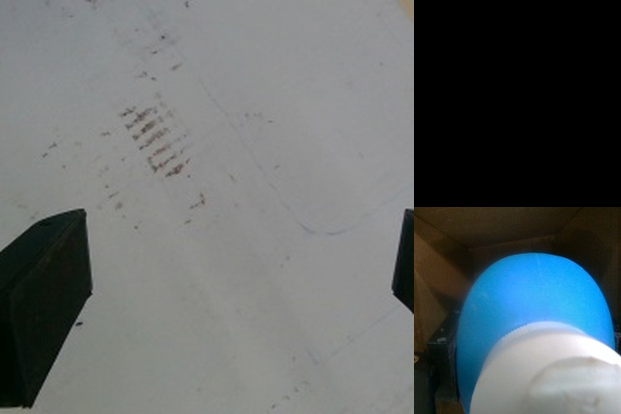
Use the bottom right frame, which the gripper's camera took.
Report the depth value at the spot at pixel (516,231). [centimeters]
Roughly 16.6 centimeters
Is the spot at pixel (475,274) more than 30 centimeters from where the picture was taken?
No
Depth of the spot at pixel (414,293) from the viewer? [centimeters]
Roughly 8.7 centimeters
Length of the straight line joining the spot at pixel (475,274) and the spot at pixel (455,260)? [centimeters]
Roughly 6.0 centimeters
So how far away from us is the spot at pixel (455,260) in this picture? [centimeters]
Roughly 15.3 centimeters
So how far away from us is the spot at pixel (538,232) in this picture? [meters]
Roughly 0.183 meters
